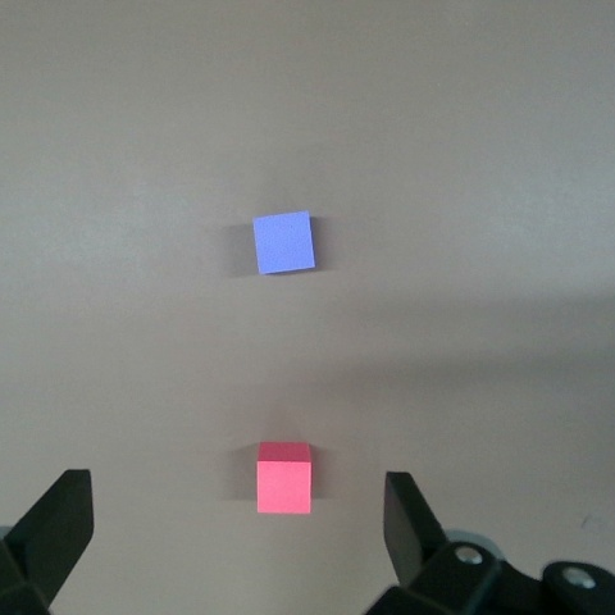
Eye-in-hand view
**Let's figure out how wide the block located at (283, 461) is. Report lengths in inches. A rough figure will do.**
~2 inches.

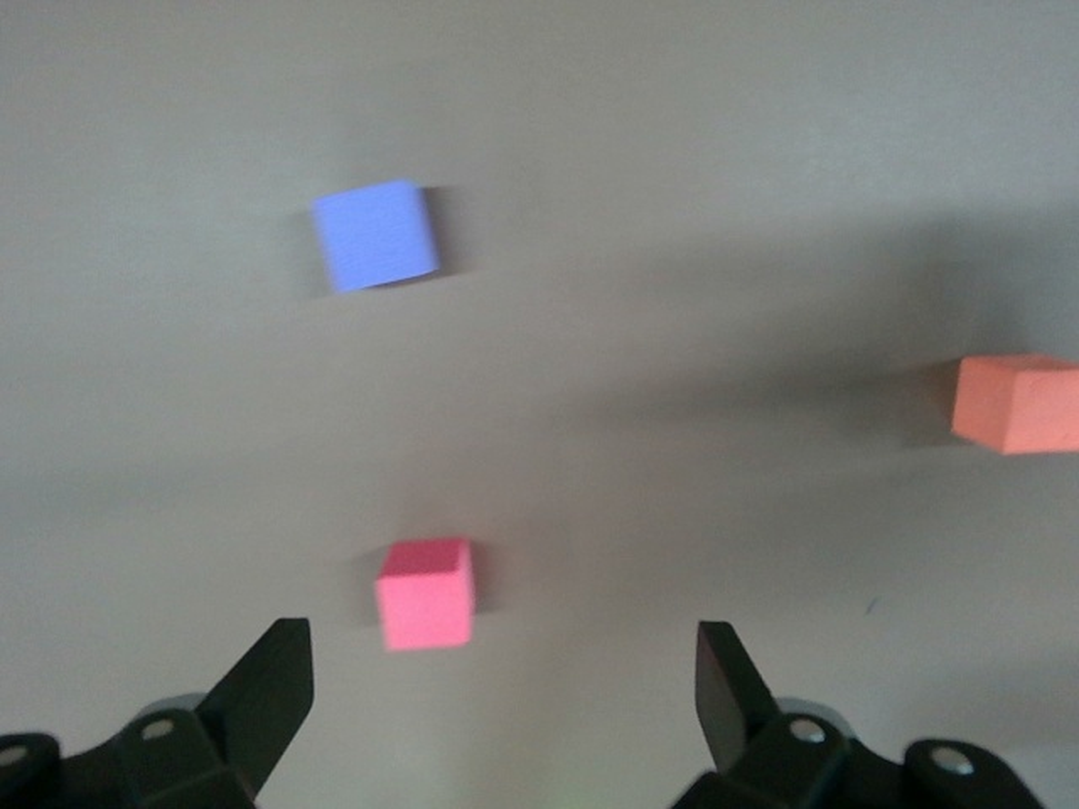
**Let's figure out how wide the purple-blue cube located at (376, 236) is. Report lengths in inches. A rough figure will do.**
~3 inches.

